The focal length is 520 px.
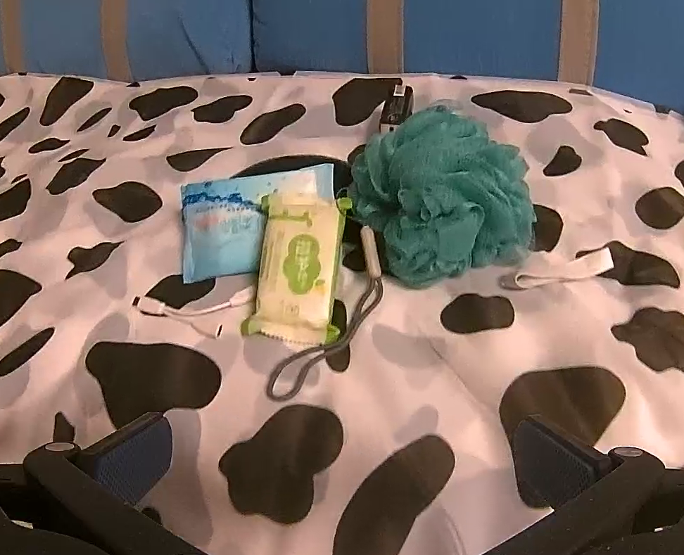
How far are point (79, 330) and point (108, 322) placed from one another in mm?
24

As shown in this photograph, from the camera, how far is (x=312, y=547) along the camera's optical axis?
0.255m

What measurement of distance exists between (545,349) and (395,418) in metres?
0.103

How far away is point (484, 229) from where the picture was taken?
34.4 centimetres

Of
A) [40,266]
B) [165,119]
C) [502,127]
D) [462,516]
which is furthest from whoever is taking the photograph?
[165,119]

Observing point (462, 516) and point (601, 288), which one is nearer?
point (462, 516)

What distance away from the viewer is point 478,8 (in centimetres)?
52.2

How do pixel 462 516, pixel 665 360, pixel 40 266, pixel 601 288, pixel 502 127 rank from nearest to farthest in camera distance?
1. pixel 462 516
2. pixel 665 360
3. pixel 601 288
4. pixel 40 266
5. pixel 502 127

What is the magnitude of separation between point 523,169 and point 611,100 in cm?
29.1

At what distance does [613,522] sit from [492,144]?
0.299 m

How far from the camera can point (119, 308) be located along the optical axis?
38.7 cm

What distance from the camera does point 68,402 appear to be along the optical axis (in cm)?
32.1

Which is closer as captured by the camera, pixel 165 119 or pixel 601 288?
pixel 601 288

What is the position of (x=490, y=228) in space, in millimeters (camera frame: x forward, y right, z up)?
(340, 98, 33)

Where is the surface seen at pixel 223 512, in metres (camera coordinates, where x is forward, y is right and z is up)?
(0.271, -0.067, -0.131)

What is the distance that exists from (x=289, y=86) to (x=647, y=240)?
44.5 cm

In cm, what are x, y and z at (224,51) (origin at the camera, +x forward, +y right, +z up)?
(65.0, -15.7, 30.2)

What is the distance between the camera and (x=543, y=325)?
319 mm

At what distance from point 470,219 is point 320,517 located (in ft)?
0.668

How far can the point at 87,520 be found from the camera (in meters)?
0.064

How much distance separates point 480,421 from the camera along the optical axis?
0.284 m

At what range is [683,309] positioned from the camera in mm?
314

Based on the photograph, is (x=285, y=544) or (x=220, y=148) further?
(x=220, y=148)
